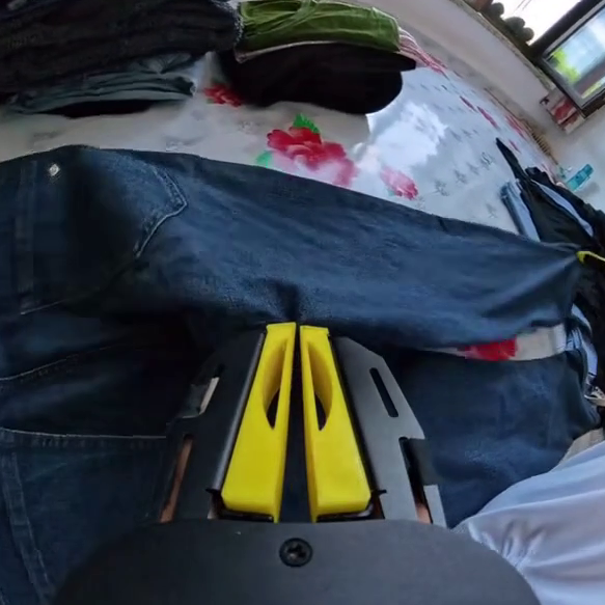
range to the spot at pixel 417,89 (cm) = 77
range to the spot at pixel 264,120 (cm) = 41
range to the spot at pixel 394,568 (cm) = 4
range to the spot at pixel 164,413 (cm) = 19
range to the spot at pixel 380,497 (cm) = 6
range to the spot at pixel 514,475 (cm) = 31
